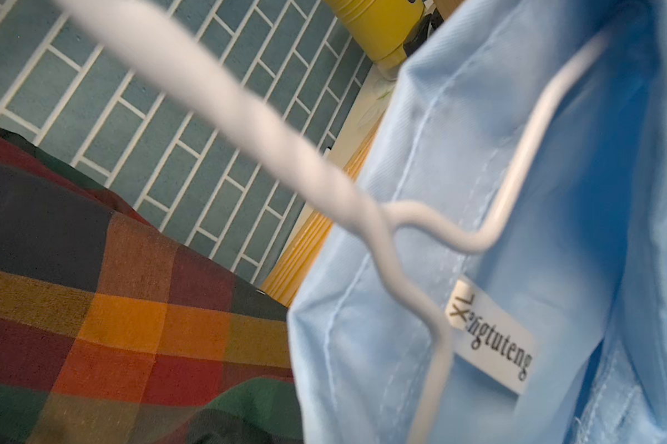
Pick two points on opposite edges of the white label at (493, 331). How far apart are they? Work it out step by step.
Real span ≈ 1.4 cm
Opposite edges: (469, 361), (509, 314)
Apparent span = √((509 - 469)² + (361 - 314)²) = 62 px
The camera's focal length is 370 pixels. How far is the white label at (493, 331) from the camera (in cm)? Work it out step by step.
Distance from the camera = focal length · real span / apparent span = 370 · 1.4 / 62 = 8.4 cm
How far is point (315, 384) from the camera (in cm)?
6.1
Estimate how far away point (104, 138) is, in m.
0.49
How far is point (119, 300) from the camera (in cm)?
25.2
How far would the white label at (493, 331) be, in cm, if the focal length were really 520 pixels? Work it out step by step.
Distance from the camera = focal length · real span / apparent span = 520 · 1.4 / 62 = 11.7 cm
